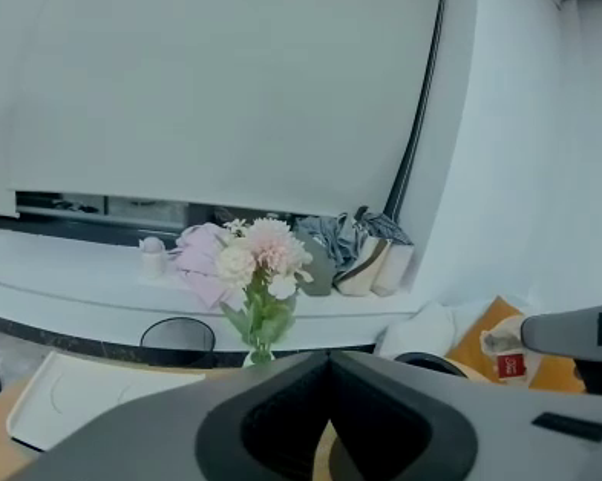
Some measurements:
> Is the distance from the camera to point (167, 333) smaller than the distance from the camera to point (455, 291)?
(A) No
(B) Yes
B
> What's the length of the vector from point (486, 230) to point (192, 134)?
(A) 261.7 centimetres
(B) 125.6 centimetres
B
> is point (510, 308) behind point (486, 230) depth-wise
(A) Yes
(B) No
B
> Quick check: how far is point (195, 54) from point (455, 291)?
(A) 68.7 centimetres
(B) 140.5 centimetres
B
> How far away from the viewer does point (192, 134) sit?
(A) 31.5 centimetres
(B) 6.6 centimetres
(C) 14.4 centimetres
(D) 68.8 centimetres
D
